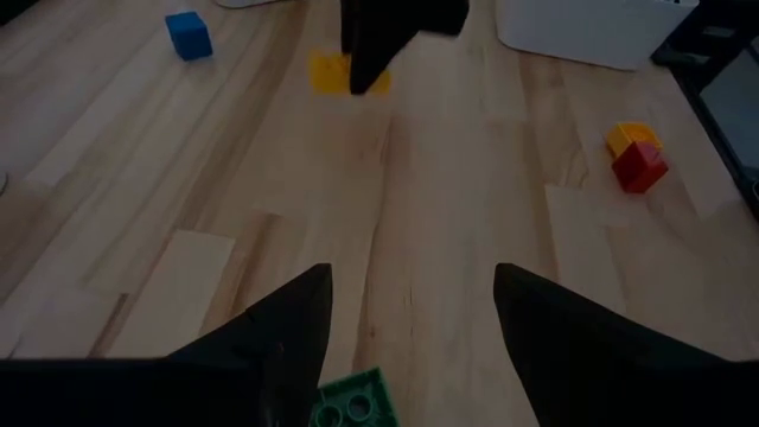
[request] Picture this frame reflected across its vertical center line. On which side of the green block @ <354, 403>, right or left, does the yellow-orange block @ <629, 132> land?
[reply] left
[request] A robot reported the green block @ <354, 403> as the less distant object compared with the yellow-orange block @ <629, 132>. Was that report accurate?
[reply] yes
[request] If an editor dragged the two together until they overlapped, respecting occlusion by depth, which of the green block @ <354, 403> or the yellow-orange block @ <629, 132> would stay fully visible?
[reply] the green block
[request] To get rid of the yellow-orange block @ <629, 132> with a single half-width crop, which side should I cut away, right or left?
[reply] right
